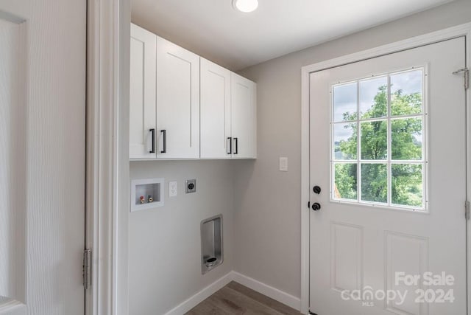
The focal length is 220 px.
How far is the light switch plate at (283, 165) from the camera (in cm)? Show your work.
Opposite edges: (283, 156), (283, 171)
True size ≈ 13.2 cm
Size in the image = 171 - 156 = 15 px
Distance from the camera = focal length * true size / size in the image = 220 * 13.2 / 15 = 193.6 cm
